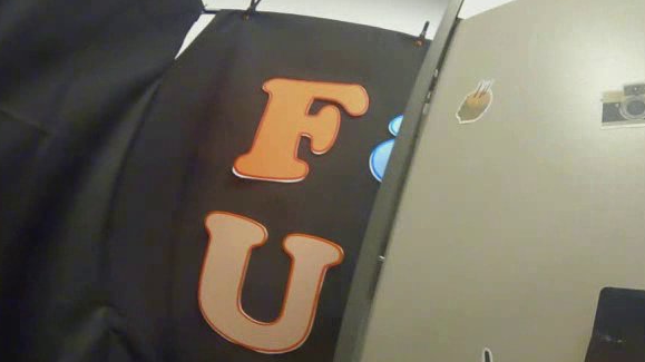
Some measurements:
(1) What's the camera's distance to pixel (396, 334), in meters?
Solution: The camera is 0.253 m from pixel (396, 334).
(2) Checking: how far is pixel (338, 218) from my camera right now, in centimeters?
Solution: I'd estimate 76.4 cm.
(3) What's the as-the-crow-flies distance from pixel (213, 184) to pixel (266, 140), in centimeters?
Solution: My estimate is 16.5 cm.
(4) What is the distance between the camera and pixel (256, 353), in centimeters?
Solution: 69.4 cm.
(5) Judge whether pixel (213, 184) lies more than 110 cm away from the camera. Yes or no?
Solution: no
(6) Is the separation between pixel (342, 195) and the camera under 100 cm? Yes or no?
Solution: yes
